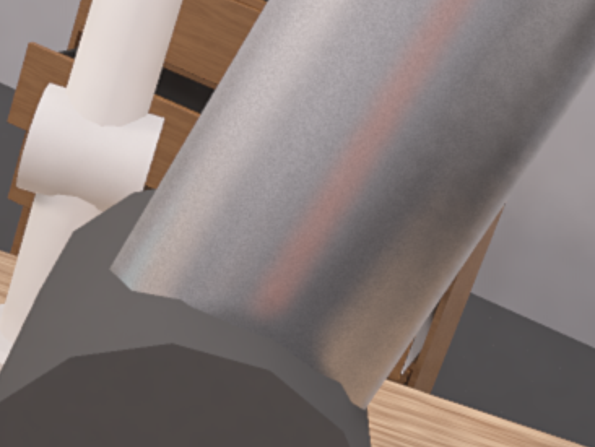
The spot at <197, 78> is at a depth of 196.9 cm.
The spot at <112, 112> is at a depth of 64.7 cm.
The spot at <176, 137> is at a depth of 183.4 cm.
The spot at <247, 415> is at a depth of 30.1 cm.
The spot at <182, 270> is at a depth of 31.7 cm.
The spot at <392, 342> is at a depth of 32.6 cm.
